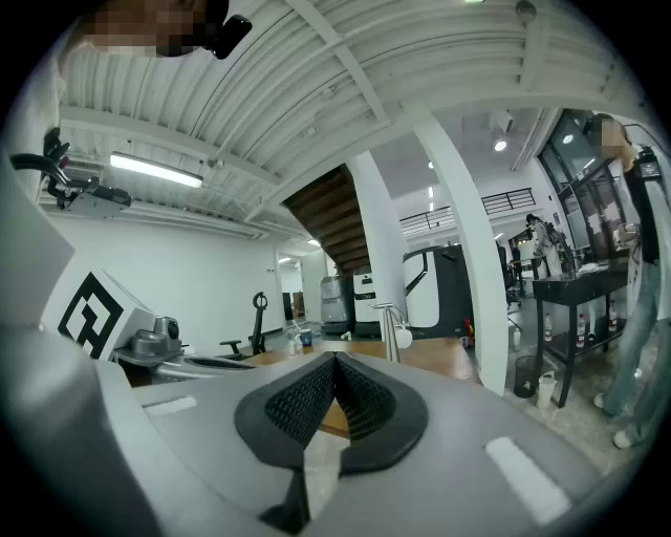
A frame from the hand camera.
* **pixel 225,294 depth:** 264.2 centimeters
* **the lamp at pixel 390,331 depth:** 37.5 centimeters
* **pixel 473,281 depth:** 91.2 centimeters
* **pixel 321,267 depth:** 376.0 centimeters
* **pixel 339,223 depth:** 267.5 centimeters
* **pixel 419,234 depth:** 517.9 centimeters
